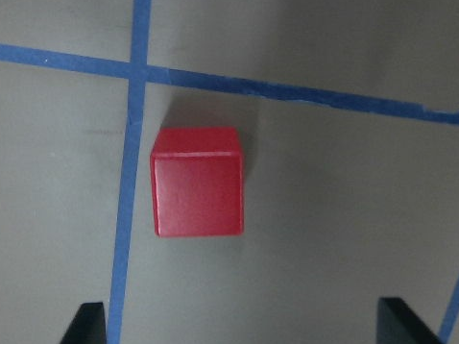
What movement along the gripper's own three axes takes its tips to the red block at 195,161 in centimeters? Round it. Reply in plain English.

In the end effector's own frame, reaching the red block at 195,161 takes a move of 2 cm left, 4 cm up and 8 cm forward.

